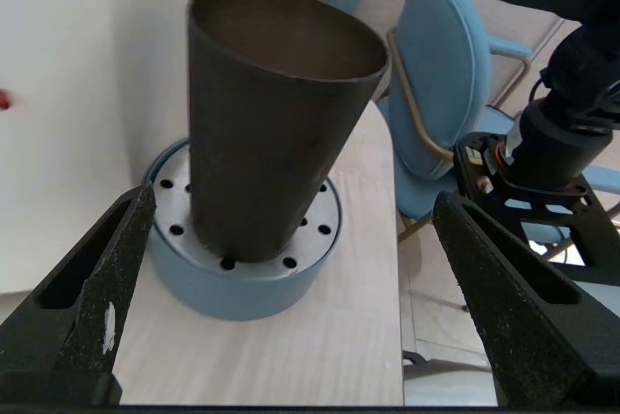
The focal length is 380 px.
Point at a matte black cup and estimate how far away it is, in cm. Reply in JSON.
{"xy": [287, 58], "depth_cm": 17.5}
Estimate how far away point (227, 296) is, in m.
0.208
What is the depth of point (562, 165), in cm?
40.0
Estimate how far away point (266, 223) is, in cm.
17.7
